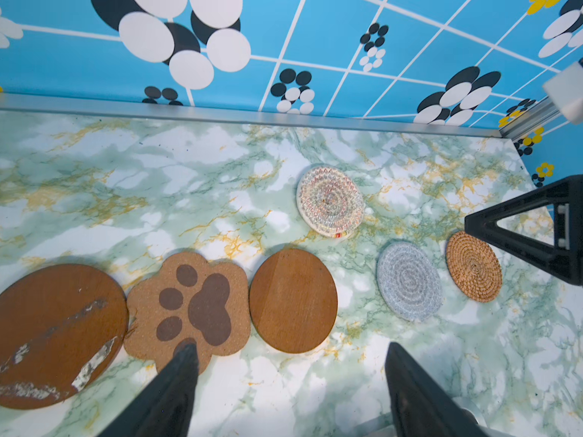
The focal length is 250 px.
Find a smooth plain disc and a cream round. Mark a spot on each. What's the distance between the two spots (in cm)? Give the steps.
Smooth plain disc: at (293, 300), depth ≈ 30.1 cm
Cream round: at (331, 203), depth ≈ 37.0 cm
Offset across the image ≈ 12.4 cm
Depth offset = 37.0 - 30.1 = 6.9 cm
Distance = √(offset across the image² + depth offset²) = √(12.4² + 6.9²) = 14.2 cm
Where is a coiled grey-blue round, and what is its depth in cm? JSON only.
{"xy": [409, 280], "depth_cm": 36.3}
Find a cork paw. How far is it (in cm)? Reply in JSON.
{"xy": [191, 309], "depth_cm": 27.0}
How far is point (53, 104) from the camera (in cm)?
30.9
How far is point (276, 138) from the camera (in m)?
0.388
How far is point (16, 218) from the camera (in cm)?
25.5
